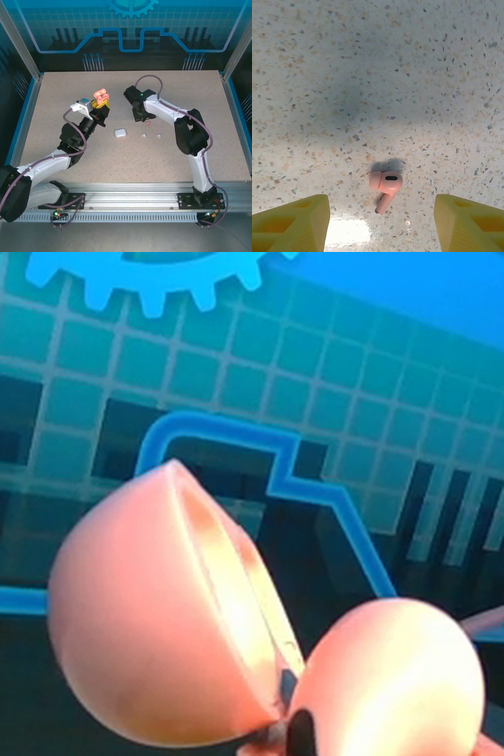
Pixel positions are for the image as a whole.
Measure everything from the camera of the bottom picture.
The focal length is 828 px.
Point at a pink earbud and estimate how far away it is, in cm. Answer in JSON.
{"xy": [390, 682], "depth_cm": 6.1}
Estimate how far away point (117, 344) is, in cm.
52.2
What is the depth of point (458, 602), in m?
0.768
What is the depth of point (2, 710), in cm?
55.3
